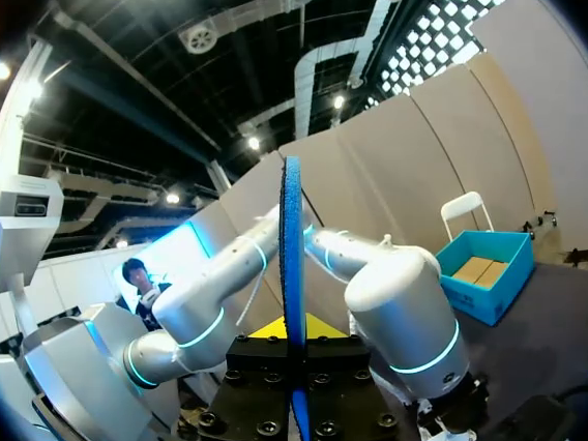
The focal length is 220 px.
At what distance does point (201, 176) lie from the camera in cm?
586.2

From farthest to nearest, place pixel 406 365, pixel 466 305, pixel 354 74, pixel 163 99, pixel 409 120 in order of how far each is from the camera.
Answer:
pixel 354 74
pixel 163 99
pixel 409 120
pixel 466 305
pixel 406 365

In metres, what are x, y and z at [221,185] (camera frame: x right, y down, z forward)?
(-1.990, -0.963, 5.685)

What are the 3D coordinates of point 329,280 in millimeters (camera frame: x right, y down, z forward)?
(293, 487, 1726)

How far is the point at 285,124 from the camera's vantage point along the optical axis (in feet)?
19.26

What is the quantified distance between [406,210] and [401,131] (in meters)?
0.75

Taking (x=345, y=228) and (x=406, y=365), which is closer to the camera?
(x=406, y=365)

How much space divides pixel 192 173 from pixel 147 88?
328.8 cm

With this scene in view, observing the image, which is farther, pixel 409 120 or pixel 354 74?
pixel 354 74

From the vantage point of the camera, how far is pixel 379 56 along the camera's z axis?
13.513 ft

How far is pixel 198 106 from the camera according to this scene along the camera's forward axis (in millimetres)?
3986

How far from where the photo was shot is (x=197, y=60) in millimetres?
2788

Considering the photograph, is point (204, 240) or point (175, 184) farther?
point (175, 184)

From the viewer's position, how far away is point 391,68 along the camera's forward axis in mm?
4067

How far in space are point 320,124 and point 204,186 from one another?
387.4 centimetres

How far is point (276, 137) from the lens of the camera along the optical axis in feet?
19.73

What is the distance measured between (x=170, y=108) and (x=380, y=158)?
408.7 centimetres

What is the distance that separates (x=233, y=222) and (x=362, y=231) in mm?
1203

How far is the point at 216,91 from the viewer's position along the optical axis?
12.752 feet

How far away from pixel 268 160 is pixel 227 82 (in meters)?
3.38

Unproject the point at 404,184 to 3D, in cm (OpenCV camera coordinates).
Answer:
(101.4, -34.4, 181.9)

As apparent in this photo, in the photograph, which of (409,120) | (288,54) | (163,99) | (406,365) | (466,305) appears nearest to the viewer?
(406,365)

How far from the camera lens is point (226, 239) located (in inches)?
79.86
